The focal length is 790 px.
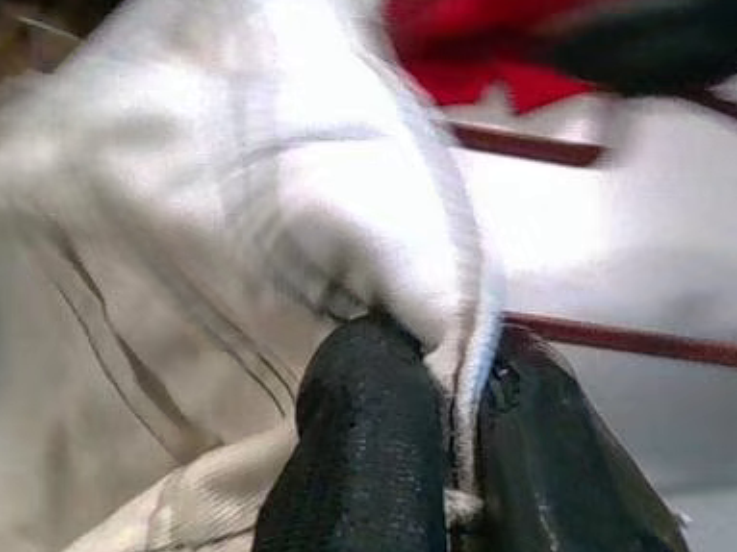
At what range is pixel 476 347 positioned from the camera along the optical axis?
0.252 ft

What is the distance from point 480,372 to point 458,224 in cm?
2.1

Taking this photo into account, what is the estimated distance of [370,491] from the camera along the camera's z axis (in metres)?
0.06

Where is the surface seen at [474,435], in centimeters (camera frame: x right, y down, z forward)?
(1.0, 1.5, 7.1)

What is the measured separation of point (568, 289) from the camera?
1.204ft

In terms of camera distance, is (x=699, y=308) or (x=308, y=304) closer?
(x=308, y=304)

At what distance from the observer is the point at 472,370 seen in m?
0.07

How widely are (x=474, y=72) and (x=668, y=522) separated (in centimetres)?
47.4

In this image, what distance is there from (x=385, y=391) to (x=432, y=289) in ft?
0.06

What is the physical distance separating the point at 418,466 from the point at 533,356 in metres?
0.02

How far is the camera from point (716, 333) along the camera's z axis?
1.055ft

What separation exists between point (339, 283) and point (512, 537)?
42 mm

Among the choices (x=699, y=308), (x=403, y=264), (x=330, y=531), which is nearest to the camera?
(x=330, y=531)

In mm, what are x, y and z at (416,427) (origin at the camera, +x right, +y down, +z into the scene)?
(4, 13, 67)

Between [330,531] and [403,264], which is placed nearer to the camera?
[330,531]

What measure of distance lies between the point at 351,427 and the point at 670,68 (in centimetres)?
18.2

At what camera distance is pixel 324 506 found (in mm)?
60

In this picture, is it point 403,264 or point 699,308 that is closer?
point 403,264

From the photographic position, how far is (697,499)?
0.28m

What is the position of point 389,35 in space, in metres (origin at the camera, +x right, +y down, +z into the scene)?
(0.015, -0.178, 0.585)

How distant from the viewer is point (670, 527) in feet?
0.21

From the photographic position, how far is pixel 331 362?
0.08 meters

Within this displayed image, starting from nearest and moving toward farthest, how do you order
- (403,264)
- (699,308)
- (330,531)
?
(330,531)
(403,264)
(699,308)
